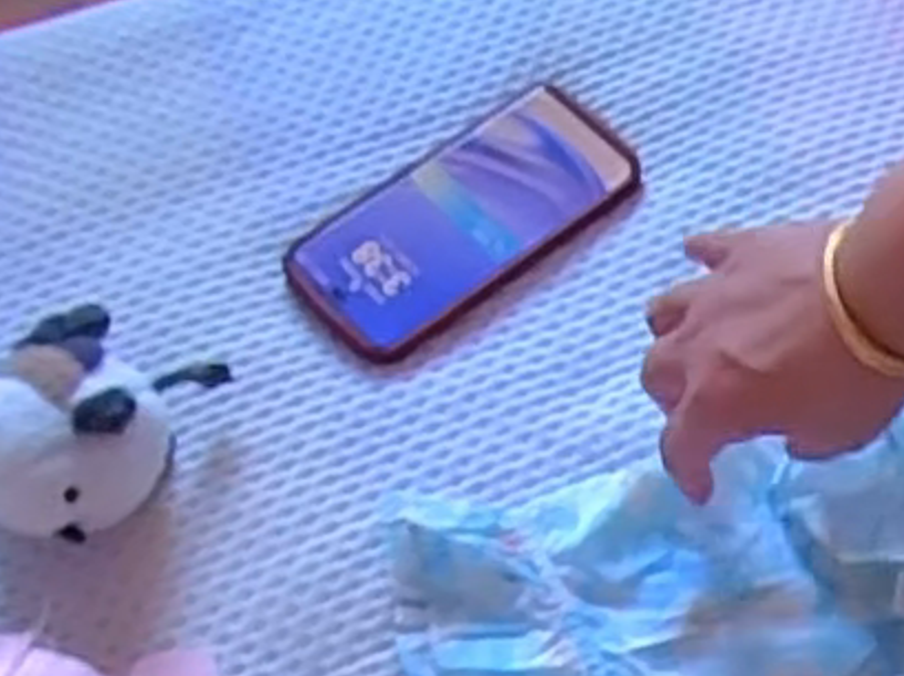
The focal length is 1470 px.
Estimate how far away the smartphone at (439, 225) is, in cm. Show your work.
Edge pixels: (319, 322), (601, 120)
True span across the view ≈ 16.6 cm
Span in the image = √((601 - 319)² + (322 - 120)²) = 347 px
Depth = focal length × true span / span in the image = 1470 × 16.6 / 347 = 70.3 cm
